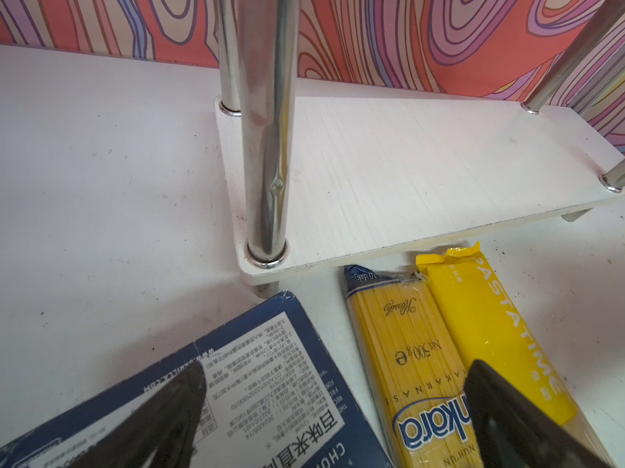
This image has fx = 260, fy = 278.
[request] What's the along-axis gap between the gripper tips and the Barilla box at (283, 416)? (in centimetres) Answer in a sentence.
[reply] To be level with the Barilla box, the gripper must still advance 1.6 centimetres.
[request] Based on the hand-eye camera, up or down to aim at the Barilla box? Answer in a sentence.
[reply] In this camera frame, the fingers aim at the Barilla box once they move down.
[request] gripper has to go left to reach the Barilla box?
[reply] yes
